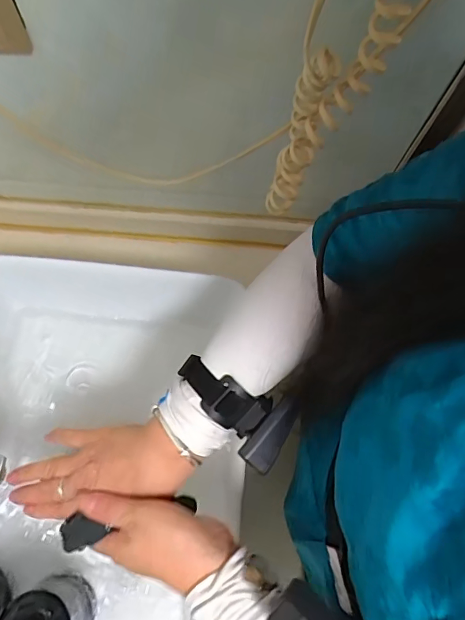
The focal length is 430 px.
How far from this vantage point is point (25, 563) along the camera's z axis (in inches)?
19.38

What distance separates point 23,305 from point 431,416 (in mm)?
509

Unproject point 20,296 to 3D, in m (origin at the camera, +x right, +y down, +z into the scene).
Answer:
(-0.276, -0.018, 0.546)

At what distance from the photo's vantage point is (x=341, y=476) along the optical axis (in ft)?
0.978

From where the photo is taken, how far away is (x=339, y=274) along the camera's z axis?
333mm

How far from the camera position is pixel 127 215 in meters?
0.639

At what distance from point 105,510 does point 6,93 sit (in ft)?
1.361

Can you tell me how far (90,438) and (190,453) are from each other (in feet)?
0.362

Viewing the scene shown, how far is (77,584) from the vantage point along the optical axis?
1.605 ft

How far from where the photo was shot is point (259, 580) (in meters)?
0.332

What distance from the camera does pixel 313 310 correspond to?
333 mm

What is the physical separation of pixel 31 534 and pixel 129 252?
1.335 feet

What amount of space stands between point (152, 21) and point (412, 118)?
27.2 cm

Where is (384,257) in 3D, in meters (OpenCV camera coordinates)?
(0.098, -0.035, 0.284)

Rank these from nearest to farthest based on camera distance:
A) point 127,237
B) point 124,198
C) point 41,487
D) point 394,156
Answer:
point 41,487
point 394,156
point 124,198
point 127,237

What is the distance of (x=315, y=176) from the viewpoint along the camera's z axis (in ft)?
1.753

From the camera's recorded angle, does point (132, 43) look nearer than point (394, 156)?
Yes

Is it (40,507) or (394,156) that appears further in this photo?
(394,156)

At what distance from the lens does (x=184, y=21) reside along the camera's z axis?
0.359 meters

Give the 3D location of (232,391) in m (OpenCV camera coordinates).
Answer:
(-0.001, 0.064, 0.358)

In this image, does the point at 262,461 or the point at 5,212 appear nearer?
the point at 262,461

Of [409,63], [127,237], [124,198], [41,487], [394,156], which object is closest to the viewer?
[409,63]

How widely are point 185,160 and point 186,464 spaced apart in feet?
1.136
